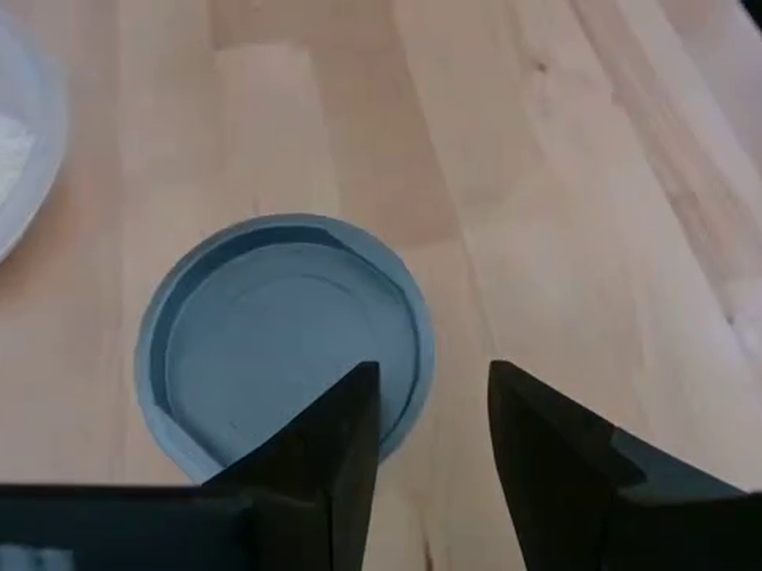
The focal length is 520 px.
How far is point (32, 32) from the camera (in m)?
0.265
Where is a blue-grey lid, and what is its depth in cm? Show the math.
Location: (289, 302)
Edge pixels: (135, 361), (429, 322)
Size in the image = sqrt((429 - 135)**2 + (361 - 322)**2) = 297 px
Actual size ~ 6.5 cm
Depth = focal length * actual size / size in the image = 520 * 6.5 / 297 = 11.4 cm
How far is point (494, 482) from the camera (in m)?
0.179
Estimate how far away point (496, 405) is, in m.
0.099
